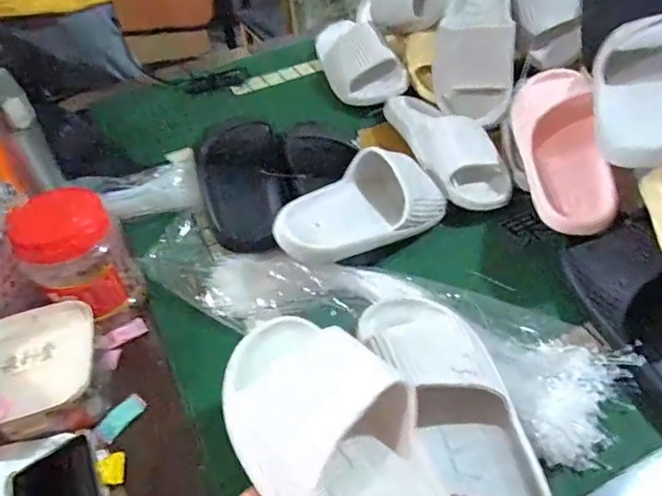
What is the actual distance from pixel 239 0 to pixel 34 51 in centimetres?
160.9

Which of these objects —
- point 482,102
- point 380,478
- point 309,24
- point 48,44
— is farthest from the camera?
point 309,24

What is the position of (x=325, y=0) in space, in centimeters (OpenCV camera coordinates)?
(-1.6, -64.5, 132.8)

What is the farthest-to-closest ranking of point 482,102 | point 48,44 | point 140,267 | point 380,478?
point 48,44, point 482,102, point 140,267, point 380,478

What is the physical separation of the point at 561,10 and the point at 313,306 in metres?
0.625

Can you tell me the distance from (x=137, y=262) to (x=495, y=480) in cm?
41.3

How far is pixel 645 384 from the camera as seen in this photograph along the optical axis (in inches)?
17.52

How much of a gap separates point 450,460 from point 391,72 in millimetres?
579

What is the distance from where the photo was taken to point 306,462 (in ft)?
1.014

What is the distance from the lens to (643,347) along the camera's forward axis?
1.517 ft

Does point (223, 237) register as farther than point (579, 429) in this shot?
Yes

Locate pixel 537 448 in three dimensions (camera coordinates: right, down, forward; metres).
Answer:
(0.169, 0.165, 0.418)

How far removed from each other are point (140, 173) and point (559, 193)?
0.532m

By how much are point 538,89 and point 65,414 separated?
2.149 ft

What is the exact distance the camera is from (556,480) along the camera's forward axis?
41.3 centimetres

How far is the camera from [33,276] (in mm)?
468

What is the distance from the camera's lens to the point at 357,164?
1.943ft

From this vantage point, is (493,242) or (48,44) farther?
(48,44)

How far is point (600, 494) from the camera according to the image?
0.409 m

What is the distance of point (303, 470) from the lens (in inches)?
12.12

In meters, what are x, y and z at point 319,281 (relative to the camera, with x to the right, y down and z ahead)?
(-0.012, 0.036, 0.551)

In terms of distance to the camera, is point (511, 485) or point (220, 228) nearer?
point (511, 485)

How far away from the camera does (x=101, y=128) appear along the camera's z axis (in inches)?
29.35
